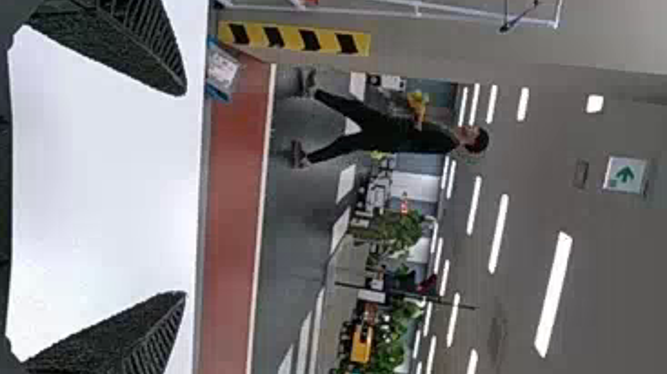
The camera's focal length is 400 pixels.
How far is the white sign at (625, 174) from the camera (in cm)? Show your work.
Real span ≈ 23.1 cm
Edge pixels: (623, 192), (628, 158)
Apparent span = sqrt((628 - 623)^2 + (192 - 158)^2) = 34 px
Depth = focal length * real span / apparent span = 400 * 23.1 / 34 = 271.8 cm
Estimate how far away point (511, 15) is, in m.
1.756
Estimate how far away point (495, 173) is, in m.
7.117
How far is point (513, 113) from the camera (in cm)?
639.7
